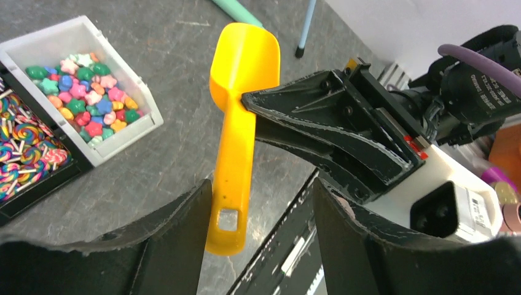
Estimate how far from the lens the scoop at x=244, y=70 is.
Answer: about 0.220 m
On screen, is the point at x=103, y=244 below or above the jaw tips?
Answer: below
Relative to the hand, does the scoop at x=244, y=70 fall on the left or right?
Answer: left
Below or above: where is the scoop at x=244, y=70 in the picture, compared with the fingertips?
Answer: above
